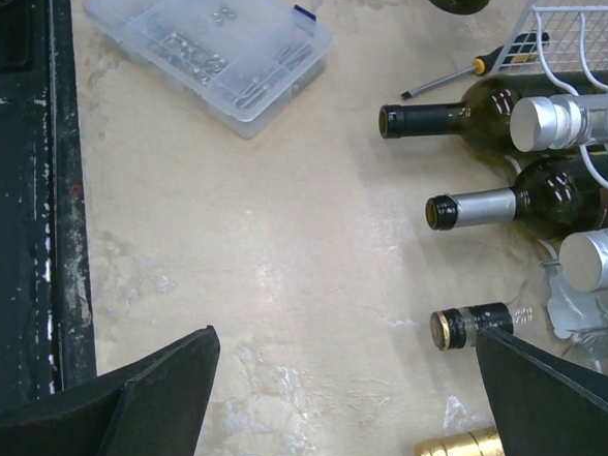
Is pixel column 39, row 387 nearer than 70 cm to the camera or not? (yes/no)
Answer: yes
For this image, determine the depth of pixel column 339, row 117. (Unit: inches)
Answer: 17.7 in
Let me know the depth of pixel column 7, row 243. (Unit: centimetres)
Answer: 37.6 cm
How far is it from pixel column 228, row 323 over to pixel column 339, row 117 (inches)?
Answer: 9.0 in
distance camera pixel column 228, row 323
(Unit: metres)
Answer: 0.358 m
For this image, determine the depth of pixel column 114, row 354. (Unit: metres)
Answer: 0.346 m
